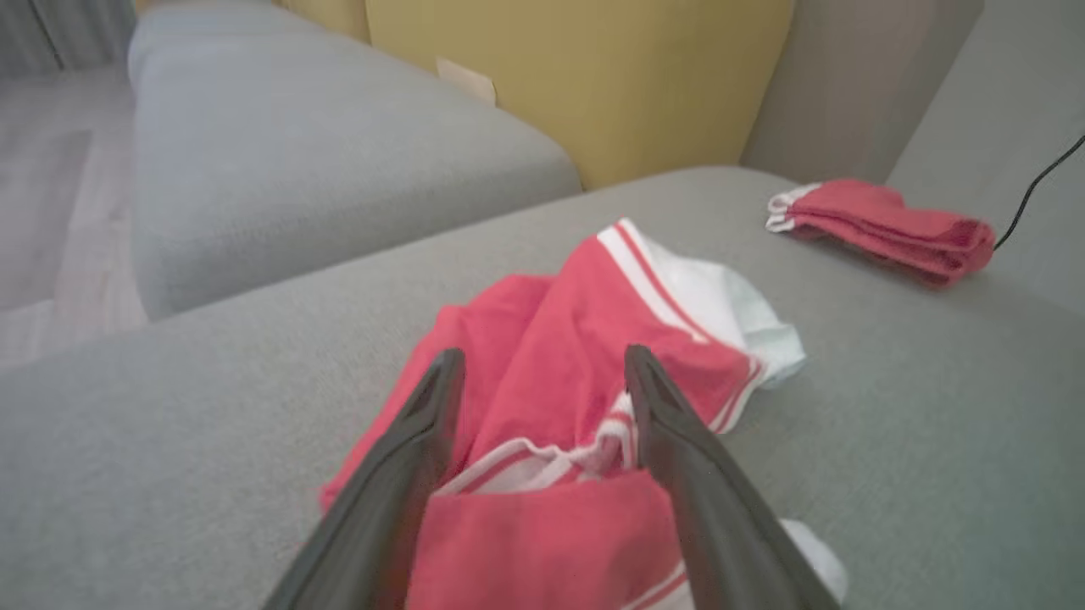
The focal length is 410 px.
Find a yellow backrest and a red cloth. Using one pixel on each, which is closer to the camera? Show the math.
Yellow backrest: pixel (634, 77), depth ≈ 55.7 cm
Red cloth: pixel (936, 242), depth ≈ 30.1 cm
Depths: 30.1 < 55.7
Closer to the camera: red cloth
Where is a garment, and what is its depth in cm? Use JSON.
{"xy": [559, 456], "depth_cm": 13.9}
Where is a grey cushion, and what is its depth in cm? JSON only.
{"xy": [182, 429], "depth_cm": 18.3}
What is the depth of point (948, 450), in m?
0.210
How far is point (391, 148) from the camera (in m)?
0.515
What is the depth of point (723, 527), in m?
0.061
